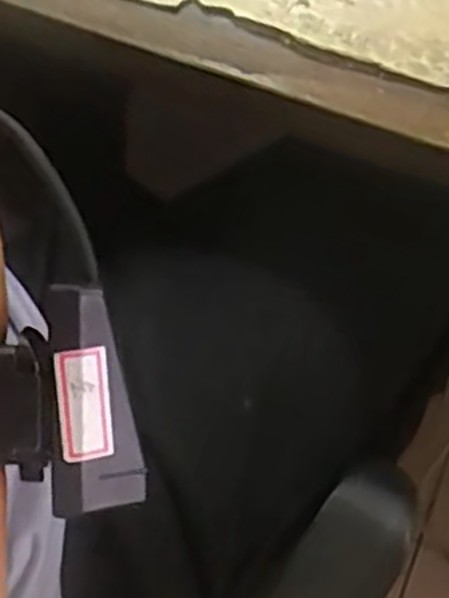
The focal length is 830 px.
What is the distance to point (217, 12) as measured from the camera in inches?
14.86

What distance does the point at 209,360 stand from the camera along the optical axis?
381mm

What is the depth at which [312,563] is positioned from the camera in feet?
1.070

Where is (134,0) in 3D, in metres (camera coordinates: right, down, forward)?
(-0.040, -0.129, 0.383)

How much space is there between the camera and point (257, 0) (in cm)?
37.9

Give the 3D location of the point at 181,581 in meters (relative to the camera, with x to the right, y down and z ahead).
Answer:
(-0.020, 0.129, 0.371)

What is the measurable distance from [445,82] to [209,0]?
108 mm

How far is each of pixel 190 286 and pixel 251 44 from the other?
0.108 m

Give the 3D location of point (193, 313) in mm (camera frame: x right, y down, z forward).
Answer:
(-15, 7, 388)

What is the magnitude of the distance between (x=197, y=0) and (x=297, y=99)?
6.3 centimetres

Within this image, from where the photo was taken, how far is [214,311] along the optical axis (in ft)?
1.271

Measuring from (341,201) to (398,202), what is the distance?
3.6 cm

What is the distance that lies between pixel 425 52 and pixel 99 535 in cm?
25.1

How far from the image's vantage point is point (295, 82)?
0.367 meters

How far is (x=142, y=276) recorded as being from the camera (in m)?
0.396

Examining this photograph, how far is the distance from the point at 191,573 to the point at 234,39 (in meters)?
0.237

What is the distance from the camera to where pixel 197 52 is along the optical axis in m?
0.369

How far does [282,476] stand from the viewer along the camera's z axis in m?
0.399
